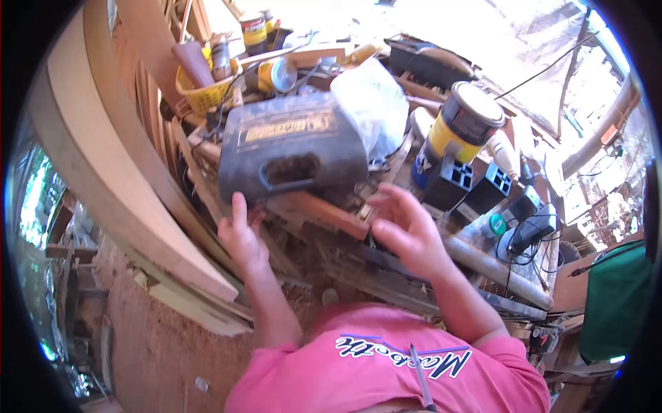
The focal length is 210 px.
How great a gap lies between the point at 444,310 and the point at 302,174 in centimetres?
36.2

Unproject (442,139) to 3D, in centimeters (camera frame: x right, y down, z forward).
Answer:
(18.8, -12.2, 32.7)

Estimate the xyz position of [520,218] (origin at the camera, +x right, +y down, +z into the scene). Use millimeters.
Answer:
(440, 23, 363)

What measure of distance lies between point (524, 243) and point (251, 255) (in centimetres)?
62.1

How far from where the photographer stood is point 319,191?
0.396 metres

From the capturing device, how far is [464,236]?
1.368 ft

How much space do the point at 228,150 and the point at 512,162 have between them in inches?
26.26

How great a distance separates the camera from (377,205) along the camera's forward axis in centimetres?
33.7

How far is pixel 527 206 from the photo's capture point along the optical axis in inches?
13.13

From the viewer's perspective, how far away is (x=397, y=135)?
0.417 metres

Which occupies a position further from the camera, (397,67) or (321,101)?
(397,67)

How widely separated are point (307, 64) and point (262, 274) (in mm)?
576

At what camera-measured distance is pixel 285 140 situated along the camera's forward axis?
0.357 meters

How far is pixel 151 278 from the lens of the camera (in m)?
0.463

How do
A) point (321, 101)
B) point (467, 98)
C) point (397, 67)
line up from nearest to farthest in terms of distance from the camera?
1. point (467, 98)
2. point (321, 101)
3. point (397, 67)

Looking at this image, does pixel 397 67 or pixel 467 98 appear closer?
pixel 467 98

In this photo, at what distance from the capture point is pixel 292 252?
4.799ft

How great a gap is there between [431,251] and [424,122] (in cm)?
34.4

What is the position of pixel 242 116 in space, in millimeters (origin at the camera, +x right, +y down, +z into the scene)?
(-199, -197, 388)

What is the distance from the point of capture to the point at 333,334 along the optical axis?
0.907 feet

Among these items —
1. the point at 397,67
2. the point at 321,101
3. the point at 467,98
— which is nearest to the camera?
the point at 467,98

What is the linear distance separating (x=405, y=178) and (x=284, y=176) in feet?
0.905
